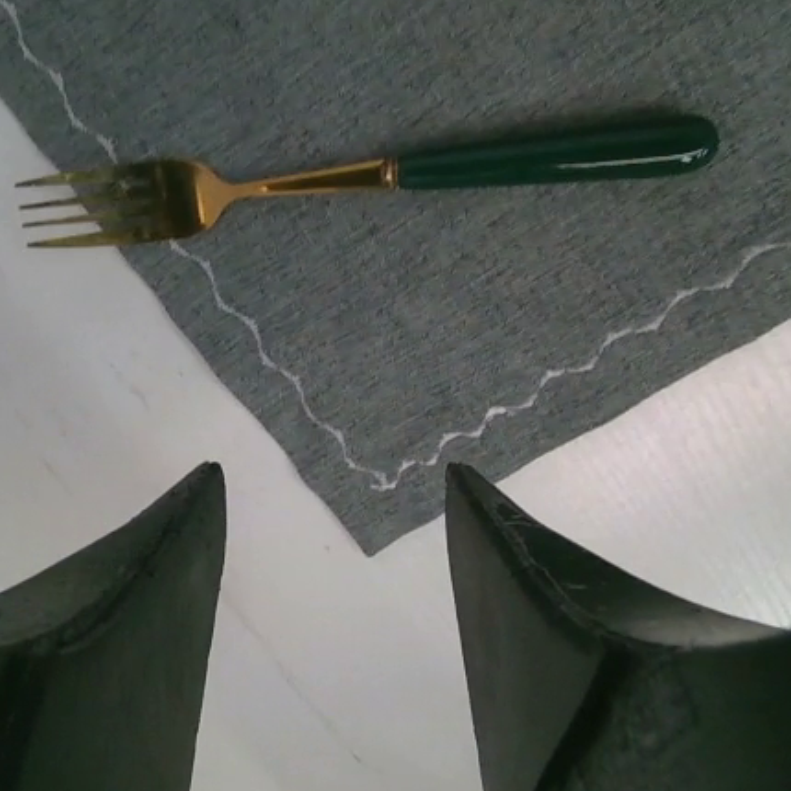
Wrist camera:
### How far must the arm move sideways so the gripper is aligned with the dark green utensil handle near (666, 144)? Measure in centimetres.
The off-center distance of the dark green utensil handle near (666, 144) from the gripper centerline is 8.8 centimetres right.

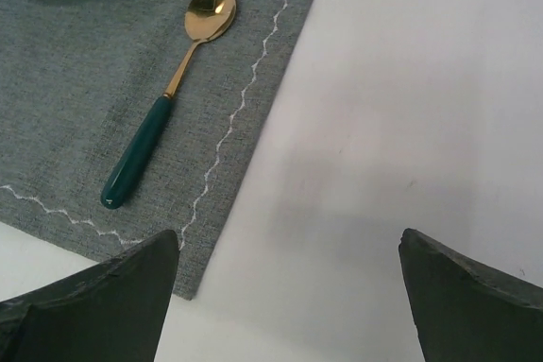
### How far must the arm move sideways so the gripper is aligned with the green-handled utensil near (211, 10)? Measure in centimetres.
The off-center distance of the green-handled utensil near (211, 10) from the gripper centerline is 5.7 centimetres left.

